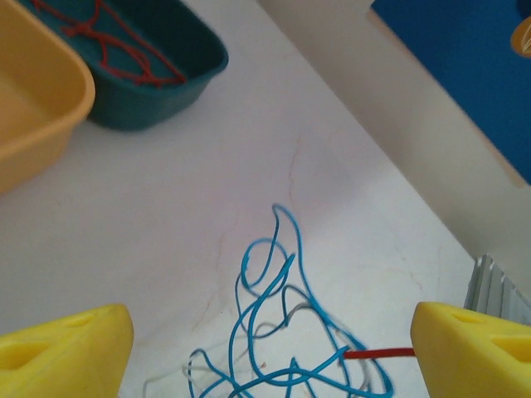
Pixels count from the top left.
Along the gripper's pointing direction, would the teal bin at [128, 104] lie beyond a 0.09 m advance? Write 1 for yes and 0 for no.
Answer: 1
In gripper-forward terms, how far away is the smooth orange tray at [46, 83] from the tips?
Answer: 18.4 cm
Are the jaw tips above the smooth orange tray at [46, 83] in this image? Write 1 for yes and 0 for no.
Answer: 0
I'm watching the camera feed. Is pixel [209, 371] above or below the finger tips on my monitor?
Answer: below
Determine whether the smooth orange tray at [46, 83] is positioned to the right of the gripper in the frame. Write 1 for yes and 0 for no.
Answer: 0
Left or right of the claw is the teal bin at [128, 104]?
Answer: left
